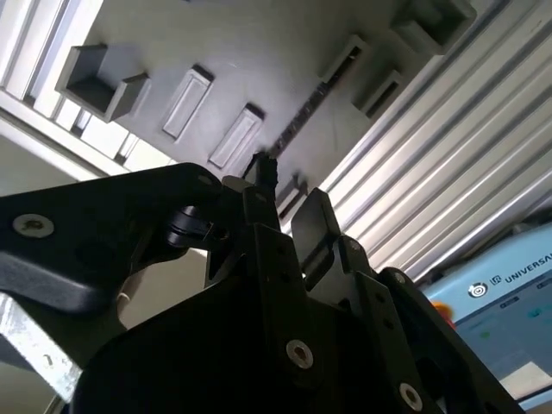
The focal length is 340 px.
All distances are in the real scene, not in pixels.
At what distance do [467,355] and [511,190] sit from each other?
0.272 metres

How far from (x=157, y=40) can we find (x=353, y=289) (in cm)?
22.9

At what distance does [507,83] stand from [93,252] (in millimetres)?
306

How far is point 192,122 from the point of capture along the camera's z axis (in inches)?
10.51

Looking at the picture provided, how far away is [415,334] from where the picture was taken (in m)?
0.096

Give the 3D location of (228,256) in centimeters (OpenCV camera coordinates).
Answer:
(-1.4, 1.5, 10.2)

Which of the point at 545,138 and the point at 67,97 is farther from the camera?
the point at 545,138

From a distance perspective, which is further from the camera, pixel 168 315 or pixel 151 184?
pixel 151 184

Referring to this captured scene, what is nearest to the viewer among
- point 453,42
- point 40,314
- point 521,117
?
point 40,314

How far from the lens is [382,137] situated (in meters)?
0.280

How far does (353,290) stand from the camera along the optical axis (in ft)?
0.308

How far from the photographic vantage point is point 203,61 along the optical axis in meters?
0.247

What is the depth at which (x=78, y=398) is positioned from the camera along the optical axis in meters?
0.049

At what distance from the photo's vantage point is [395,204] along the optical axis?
309mm

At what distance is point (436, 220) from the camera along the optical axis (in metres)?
0.316

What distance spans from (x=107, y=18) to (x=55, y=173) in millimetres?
143

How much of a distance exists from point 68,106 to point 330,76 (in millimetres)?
207

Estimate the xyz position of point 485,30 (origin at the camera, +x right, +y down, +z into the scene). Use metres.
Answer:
(0.151, -0.126, 0.243)

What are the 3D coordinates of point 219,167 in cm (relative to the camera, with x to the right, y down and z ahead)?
(-4.6, -3.2, 28.1)

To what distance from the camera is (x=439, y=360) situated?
0.289 ft

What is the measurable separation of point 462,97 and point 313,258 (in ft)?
0.714

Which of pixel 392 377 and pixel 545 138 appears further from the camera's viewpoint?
pixel 545 138

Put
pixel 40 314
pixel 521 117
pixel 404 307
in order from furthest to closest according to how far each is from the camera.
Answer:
pixel 521 117 > pixel 404 307 > pixel 40 314
